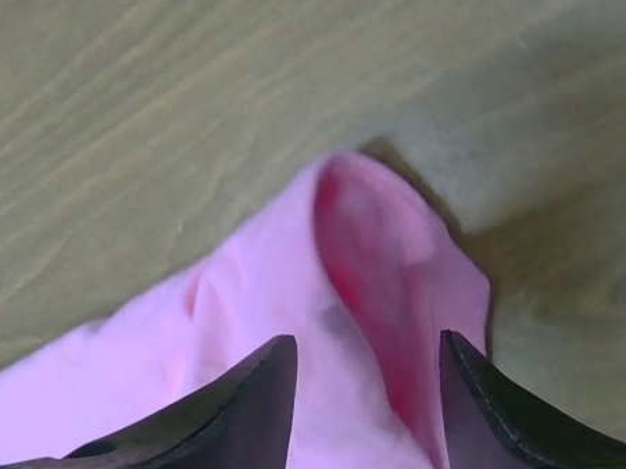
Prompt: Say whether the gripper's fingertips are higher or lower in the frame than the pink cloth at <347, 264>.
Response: lower

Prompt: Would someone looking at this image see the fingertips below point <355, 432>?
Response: no

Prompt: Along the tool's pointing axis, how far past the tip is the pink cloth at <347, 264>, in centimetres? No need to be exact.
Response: 3

